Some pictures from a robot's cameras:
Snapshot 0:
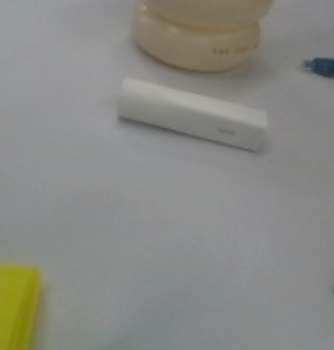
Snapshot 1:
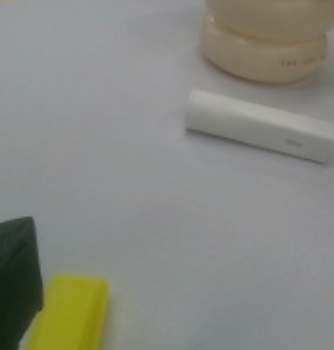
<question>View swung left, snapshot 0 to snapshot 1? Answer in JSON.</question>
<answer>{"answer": "yes"}</answer>
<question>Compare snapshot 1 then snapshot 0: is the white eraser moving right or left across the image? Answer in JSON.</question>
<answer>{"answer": "left"}</answer>
